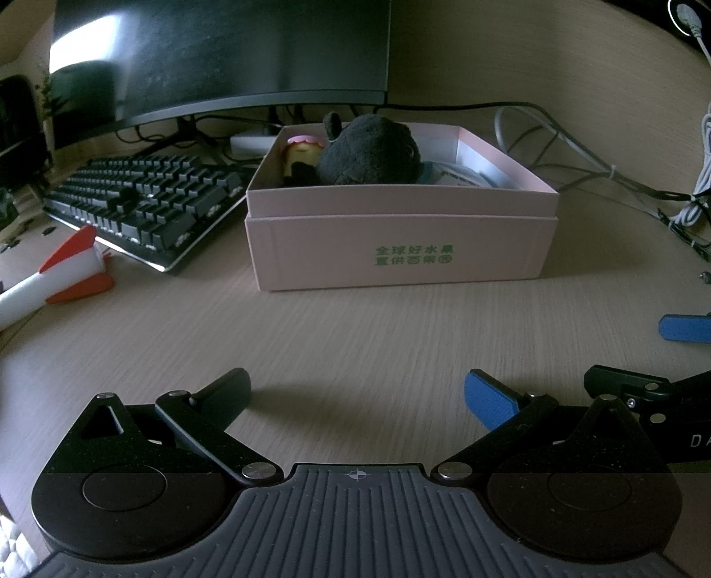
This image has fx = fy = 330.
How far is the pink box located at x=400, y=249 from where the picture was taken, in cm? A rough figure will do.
Depth: 20 cm.
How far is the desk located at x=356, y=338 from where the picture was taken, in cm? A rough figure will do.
Depth: 18 cm.
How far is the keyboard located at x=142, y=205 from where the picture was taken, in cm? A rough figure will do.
Depth: 26 cm.
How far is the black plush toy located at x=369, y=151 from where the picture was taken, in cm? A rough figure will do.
Depth: 19 cm.
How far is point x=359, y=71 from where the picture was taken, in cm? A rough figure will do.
Depth: 29 cm.
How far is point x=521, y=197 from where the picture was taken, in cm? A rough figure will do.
Depth: 18 cm.
